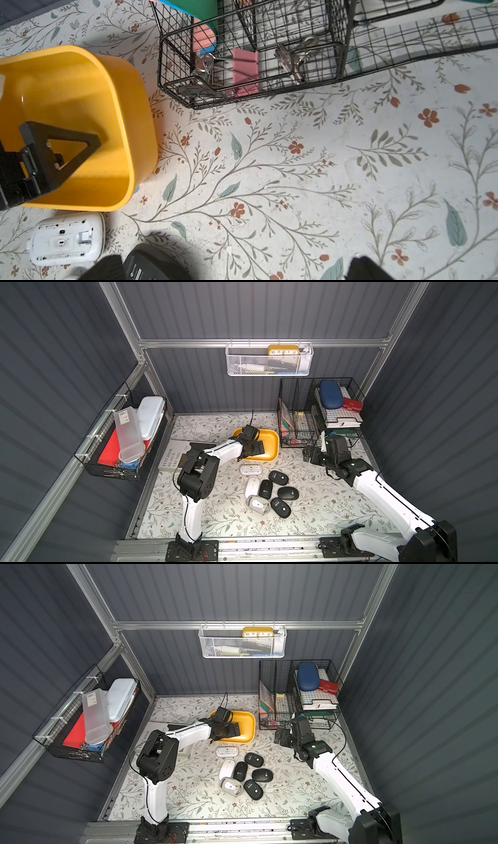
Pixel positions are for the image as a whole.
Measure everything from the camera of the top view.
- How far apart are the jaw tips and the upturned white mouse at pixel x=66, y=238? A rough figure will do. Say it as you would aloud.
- Thirty-one centimetres.
